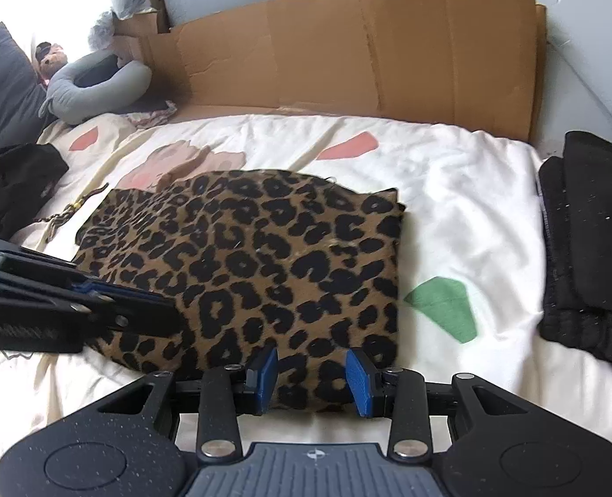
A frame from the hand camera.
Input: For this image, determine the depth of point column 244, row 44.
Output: 53.1 cm
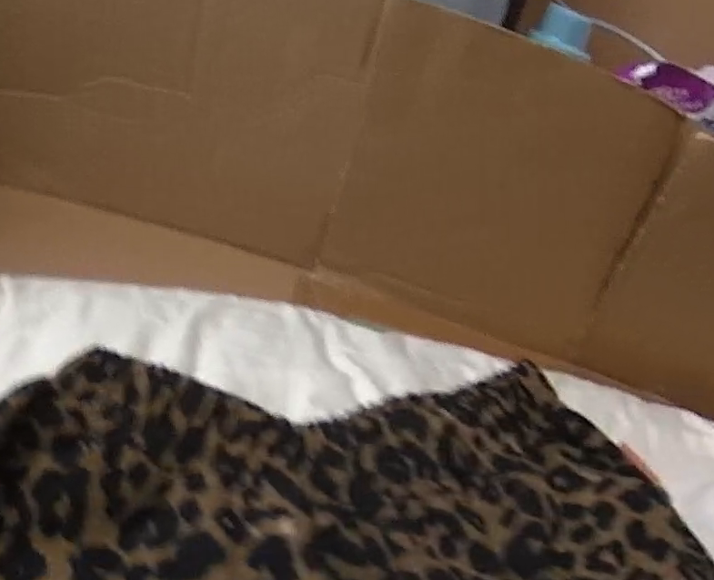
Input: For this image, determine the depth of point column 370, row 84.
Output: 44.1 cm
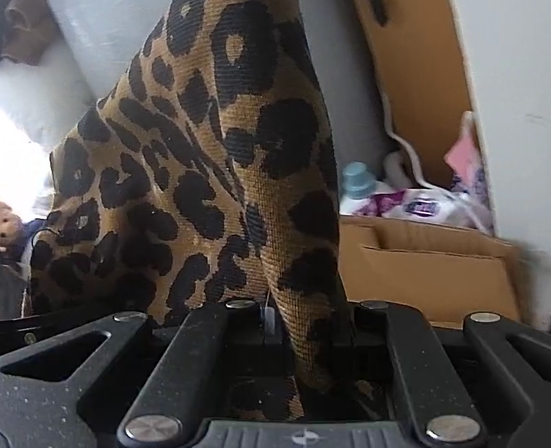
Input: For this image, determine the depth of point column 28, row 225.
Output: 116.7 cm
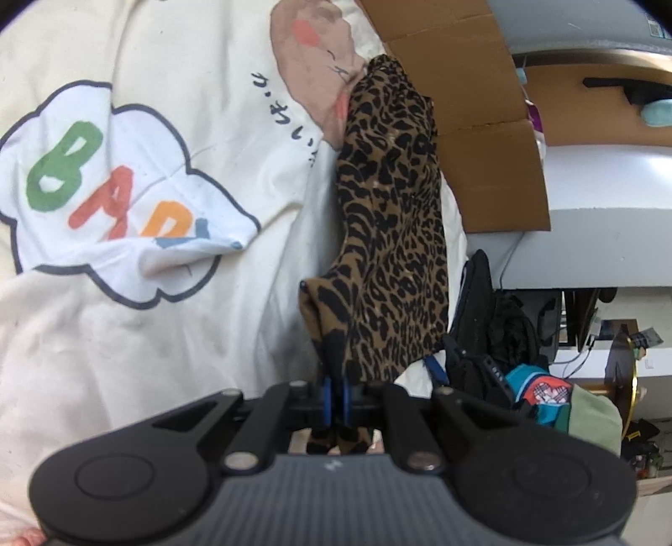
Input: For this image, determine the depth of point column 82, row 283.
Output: 9.4 cm
